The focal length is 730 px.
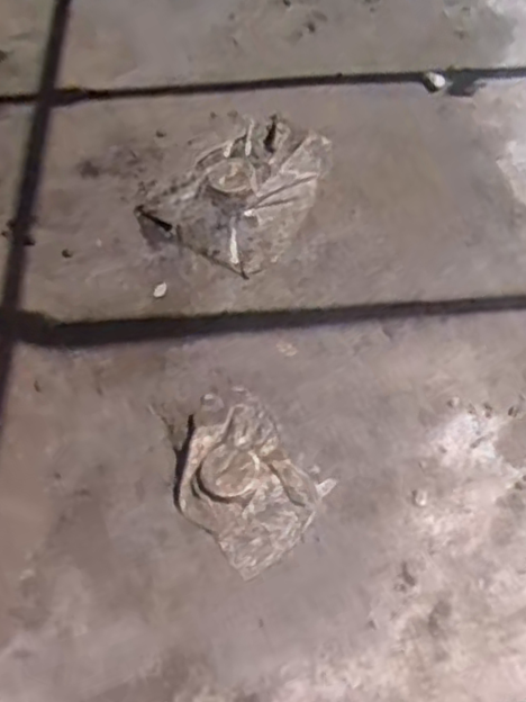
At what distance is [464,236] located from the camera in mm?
1700

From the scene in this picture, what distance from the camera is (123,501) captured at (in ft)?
4.86

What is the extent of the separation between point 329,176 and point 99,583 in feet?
3.61

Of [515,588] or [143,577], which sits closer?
[515,588]

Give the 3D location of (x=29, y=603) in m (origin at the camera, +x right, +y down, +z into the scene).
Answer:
(-0.423, 0.468, 1.367)

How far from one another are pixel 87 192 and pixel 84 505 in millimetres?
879

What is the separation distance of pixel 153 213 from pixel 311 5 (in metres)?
0.87

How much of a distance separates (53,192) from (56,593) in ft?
3.44

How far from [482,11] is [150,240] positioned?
1.13 meters

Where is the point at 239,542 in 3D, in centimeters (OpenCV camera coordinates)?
(-4.1, 36.4, 136.7)

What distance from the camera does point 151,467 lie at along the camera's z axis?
1.52 metres

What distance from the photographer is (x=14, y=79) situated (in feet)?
8.43

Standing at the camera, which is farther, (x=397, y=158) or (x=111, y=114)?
(x=111, y=114)

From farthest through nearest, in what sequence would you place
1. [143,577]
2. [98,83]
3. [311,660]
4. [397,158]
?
[98,83] → [397,158] → [143,577] → [311,660]

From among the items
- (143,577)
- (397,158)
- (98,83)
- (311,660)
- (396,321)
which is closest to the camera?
(311,660)

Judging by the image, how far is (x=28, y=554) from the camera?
140.8 centimetres

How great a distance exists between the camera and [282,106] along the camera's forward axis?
6.631ft

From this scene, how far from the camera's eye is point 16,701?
1273 millimetres

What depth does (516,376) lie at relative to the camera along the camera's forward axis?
145.8cm

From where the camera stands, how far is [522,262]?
5.356 feet

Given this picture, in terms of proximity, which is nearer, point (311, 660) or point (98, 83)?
point (311, 660)

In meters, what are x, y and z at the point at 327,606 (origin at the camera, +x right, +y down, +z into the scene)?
(0.117, 0.466, 1.283)

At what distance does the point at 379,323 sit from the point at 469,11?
40.75 inches
